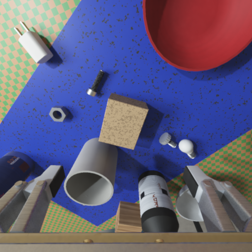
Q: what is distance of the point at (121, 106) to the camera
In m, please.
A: Approximately 0.203 m
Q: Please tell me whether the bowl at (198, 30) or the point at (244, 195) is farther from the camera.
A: The point at (244, 195)
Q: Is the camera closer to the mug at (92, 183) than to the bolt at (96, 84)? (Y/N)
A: N
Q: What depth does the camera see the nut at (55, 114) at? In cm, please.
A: Approximately 25.1 cm
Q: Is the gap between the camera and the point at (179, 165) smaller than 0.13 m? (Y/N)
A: N
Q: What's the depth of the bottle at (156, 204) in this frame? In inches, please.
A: Approximately 9.3 in
